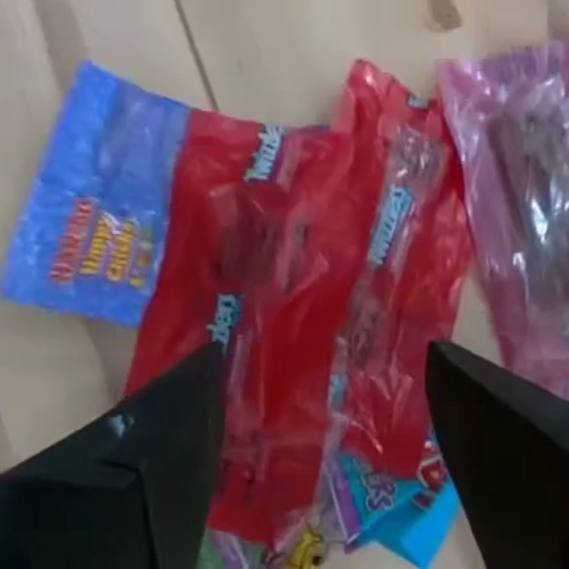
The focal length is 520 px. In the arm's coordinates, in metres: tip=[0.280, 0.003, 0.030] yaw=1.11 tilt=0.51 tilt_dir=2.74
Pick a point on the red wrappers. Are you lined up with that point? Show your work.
Red wrappers: pixel (294, 318)
Where the gripper would land: (336, 368)
Error right in the picture ≈ -0.011 m
Error up in the picture ≈ 0.013 m
Picture right, in the arm's axes = (cos(yaw), sin(yaw)) = (cos(1.11), sin(1.11)) = (0.445, 0.896)
Picture up, in the arm's axes = (-sin(yaw), cos(yaw)) = (-0.896, 0.445)
Move = error right × picture right + error up × picture up = -0.011 × (0.445, 0.896) + 0.013 × (-0.896, 0.445) = (-0.017, -0.004) m
Target = tip + move = (0.280, 0.003) + (-0.017, -0.004) = (0.263, -0.001) m
Distance to move = √((-0.017)² + (-0.004)²) = 0.017 m
Lined up (within 0.02 m)? 0.017 < 0.02, so yes
